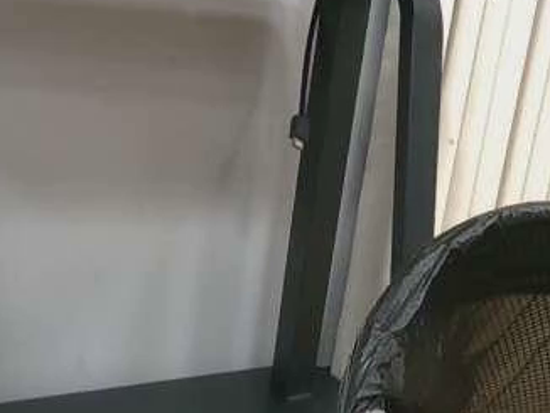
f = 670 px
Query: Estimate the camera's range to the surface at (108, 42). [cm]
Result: 73.9 centimetres
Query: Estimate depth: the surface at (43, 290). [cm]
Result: 75.8 centimetres
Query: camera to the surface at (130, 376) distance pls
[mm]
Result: 828 millimetres
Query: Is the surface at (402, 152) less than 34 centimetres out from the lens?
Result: No
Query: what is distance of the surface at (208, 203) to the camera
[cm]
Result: 83.4 centimetres
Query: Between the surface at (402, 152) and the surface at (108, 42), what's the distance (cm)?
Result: 33.9 centimetres
